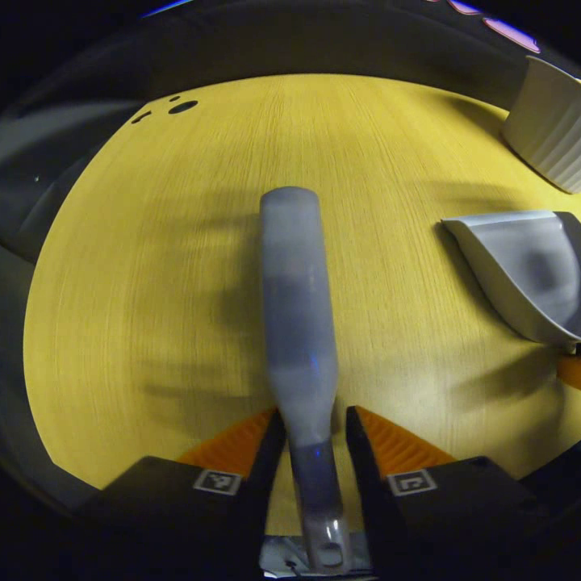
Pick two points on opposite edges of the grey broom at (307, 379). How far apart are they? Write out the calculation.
Actual size ≈ 3.2 cm
Edges: (269, 382), (337, 377)
Size in the image = √((337 − 269)² + (382 − 377)²) = 68 px
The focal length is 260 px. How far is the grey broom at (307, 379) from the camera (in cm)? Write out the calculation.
Distance = focal length × actual size ÷ size in the image = 260 × 3.2 ÷ 68 = 12.2 cm
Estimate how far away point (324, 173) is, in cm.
21.3
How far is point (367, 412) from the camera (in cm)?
12.6
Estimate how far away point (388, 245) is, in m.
0.19
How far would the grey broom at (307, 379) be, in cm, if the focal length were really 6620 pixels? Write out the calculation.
Distance = focal length × actual size ÷ size in the image = 6620 × 3.2 ÷ 68 = 311.5 cm
